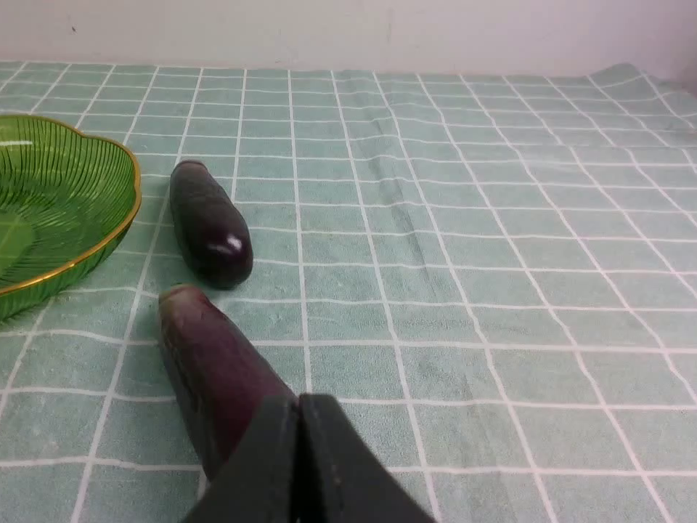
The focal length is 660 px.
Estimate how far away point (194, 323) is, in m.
0.305
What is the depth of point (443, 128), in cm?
60.7
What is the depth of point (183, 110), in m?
0.626
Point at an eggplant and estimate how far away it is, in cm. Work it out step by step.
Location: (210, 227)
Edge pixels: (175, 236), (239, 212)
Size in the image = √((239 − 175)² + (236 − 212)²) = 68 px
Real size ≈ 4.1 cm
Depth = focal length × real size / size in the image = 660 × 4.1 / 68 = 39.8 cm
